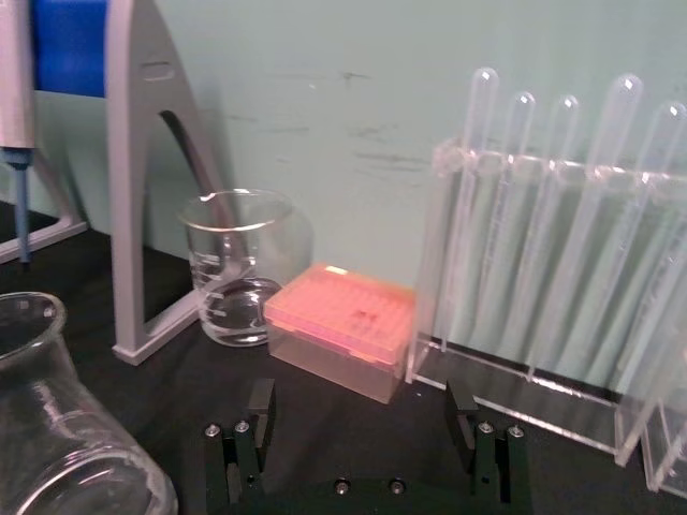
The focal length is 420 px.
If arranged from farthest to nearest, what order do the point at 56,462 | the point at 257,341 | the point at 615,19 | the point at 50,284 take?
the point at 50,284
the point at 257,341
the point at 615,19
the point at 56,462

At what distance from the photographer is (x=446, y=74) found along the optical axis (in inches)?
11.62

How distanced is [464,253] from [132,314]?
0.27m

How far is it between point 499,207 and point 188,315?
0.944 ft

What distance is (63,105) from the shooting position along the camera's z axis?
1.671 ft

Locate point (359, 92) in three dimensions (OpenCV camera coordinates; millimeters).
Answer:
(14, -129, 330)

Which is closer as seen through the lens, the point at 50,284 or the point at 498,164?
the point at 498,164

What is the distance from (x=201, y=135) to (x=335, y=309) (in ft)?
0.61

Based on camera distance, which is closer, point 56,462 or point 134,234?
point 56,462

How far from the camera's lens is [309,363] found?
343mm

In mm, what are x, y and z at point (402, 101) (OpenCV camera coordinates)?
(46, -118, 318)

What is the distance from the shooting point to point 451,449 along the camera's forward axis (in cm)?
28.6

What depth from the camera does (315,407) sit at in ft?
1.04

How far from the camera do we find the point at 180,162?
1.489 ft

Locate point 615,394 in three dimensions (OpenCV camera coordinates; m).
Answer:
(0.213, 0.106, 0.325)

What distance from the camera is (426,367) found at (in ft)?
1.16

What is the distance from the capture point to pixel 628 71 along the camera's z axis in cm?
24.7

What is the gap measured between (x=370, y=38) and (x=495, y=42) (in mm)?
89

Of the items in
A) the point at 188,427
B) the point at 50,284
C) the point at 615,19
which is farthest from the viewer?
the point at 50,284

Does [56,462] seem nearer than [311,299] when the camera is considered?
Yes

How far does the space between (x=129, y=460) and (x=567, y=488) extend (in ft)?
0.85

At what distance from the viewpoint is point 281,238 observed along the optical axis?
346 mm

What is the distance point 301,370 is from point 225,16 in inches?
12.03
